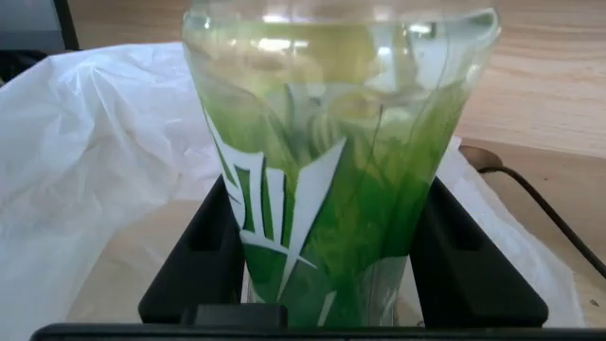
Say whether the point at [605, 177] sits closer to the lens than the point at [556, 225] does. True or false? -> false
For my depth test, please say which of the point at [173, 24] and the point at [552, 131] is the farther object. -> the point at [173, 24]
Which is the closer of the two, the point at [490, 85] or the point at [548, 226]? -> the point at [548, 226]
